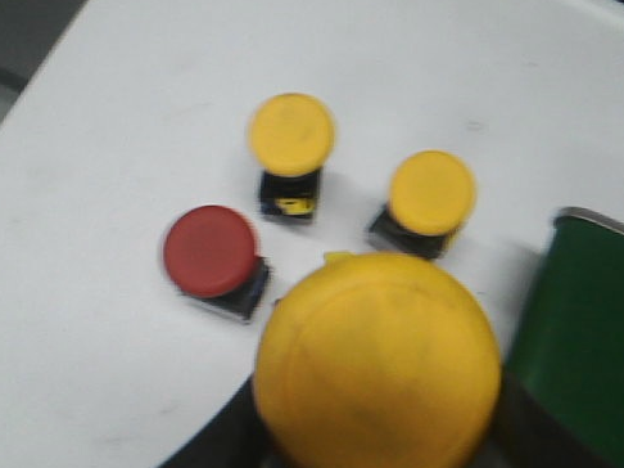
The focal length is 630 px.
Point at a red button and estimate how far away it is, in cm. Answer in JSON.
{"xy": [209, 255], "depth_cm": 25.1}
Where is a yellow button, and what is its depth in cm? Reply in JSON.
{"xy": [292, 126], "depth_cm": 27.0}
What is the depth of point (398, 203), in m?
0.266
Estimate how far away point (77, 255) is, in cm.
32.0
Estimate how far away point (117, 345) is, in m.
0.311
